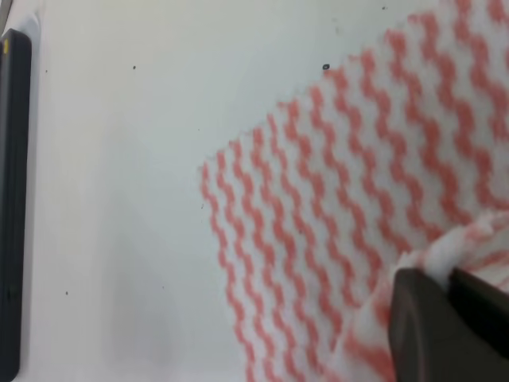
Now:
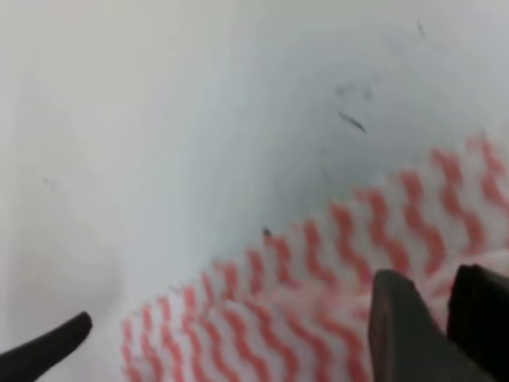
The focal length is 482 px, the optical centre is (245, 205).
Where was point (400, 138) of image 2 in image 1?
out of view
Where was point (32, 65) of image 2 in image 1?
out of view
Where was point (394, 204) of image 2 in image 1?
[443, 19]
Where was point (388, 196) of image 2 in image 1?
[438, 13]
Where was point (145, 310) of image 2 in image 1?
[220, 154]
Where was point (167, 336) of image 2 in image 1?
[239, 171]
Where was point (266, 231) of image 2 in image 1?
[326, 66]
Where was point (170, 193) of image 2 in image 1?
[238, 50]
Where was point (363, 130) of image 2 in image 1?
out of view
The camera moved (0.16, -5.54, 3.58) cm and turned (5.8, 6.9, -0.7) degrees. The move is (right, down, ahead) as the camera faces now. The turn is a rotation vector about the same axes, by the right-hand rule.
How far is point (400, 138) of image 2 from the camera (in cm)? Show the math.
Match in image 1: out of view, so can't triangulate
Estimated depth ≈ 18.7 cm
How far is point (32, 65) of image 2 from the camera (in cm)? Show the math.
Match in image 1: out of view, so can't triangulate
Estimated depth ≈ 35.5 cm
